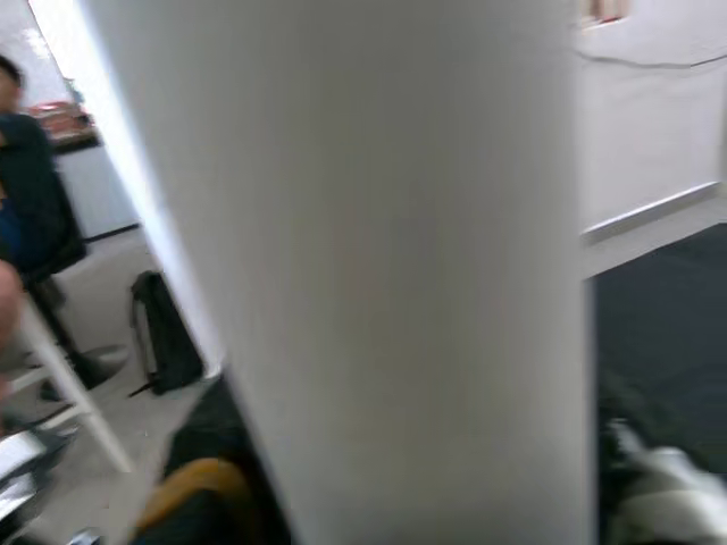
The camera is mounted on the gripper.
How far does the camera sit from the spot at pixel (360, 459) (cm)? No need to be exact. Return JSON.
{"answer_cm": 7}

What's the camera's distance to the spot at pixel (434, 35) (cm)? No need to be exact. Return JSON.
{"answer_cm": 4}

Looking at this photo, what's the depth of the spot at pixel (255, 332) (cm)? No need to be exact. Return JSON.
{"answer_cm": 6}

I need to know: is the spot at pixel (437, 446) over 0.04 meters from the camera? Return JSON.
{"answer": true}

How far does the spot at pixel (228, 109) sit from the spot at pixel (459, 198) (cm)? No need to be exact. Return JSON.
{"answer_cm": 3}

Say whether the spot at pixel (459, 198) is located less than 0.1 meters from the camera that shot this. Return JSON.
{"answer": true}

